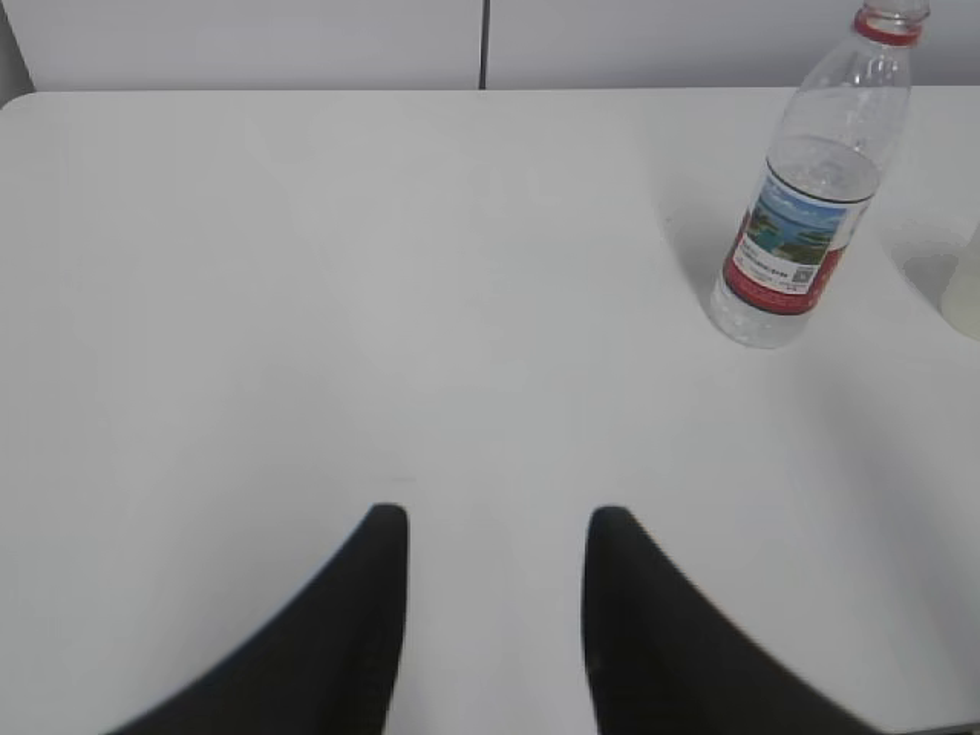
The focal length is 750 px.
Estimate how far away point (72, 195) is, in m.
0.559
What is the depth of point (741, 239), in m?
0.460
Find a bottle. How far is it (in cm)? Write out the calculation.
Position in the image: (806, 192)
Endpoints: (771, 143), (876, 190)
Size in pixels = √((876 - 771)² + (190 - 143)²) = 115 px
True size ≈ 6.0 cm
Distance from the camera = focal length × true size / size in pixels = 750 × 6.0 / 115 = 39.1 cm
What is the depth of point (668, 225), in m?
0.580
